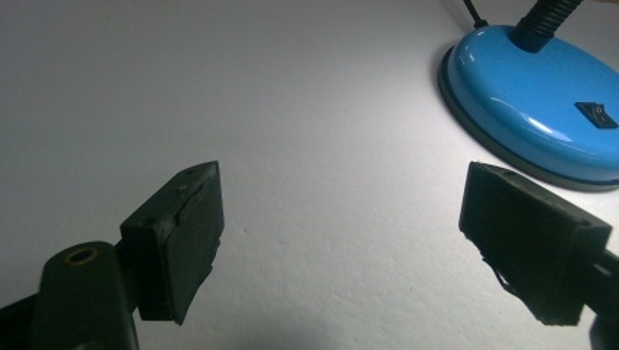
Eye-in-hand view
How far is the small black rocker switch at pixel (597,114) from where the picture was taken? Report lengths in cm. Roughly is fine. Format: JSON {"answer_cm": 19}
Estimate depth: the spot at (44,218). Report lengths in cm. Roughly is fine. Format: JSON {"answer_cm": 12}
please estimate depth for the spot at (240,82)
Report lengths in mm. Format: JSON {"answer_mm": 185}
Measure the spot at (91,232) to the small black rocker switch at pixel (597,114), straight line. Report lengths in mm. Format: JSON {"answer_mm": 272}
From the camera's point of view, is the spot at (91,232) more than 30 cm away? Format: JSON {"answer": false}
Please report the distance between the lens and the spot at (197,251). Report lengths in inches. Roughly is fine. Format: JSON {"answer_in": 3}
